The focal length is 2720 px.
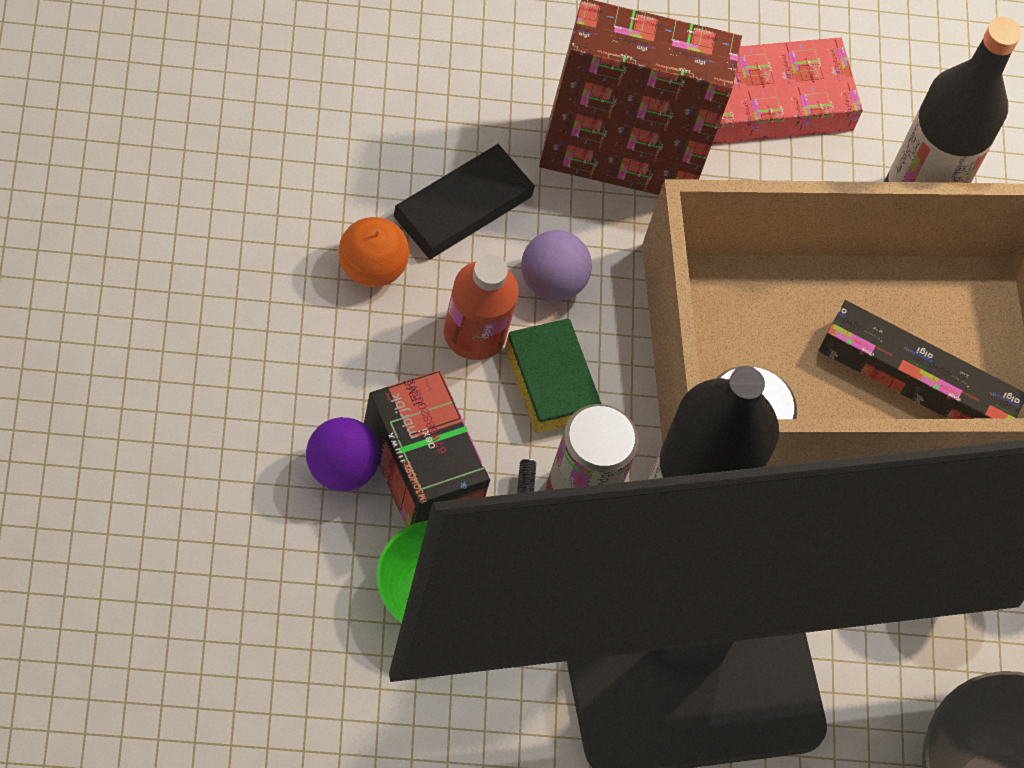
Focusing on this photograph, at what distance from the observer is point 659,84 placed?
2483 mm

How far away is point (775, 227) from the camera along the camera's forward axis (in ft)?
8.464

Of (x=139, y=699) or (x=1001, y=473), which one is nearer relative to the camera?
(x=1001, y=473)

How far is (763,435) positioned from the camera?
224.8cm

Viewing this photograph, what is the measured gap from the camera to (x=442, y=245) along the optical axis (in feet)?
8.427

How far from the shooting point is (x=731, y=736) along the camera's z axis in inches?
93.99

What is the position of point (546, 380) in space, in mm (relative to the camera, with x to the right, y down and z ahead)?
(32, -3, 2501)

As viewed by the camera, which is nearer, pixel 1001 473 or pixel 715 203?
pixel 1001 473

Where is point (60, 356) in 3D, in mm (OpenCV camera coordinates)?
(-412, -25, 2480)

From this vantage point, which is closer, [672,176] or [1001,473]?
[1001,473]

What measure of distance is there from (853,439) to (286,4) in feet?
2.381

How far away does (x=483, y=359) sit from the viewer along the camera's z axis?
2.536 metres

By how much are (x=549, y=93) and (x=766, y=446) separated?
57.1 centimetres

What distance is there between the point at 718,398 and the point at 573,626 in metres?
0.223

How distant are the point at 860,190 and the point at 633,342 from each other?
255 mm

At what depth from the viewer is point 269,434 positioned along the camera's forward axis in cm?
247.2

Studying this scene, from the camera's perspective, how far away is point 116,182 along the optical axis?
8.435 ft
